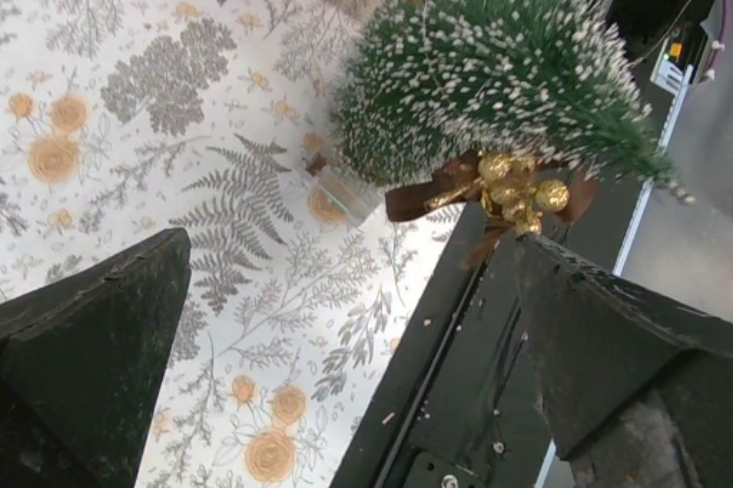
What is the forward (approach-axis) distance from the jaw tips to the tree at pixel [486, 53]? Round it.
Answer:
Approx. 7 cm.
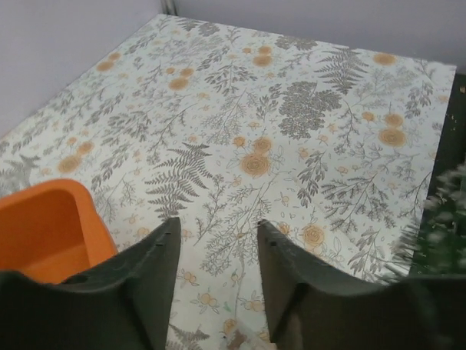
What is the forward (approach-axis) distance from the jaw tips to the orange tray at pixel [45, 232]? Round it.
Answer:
Approx. 11 cm.
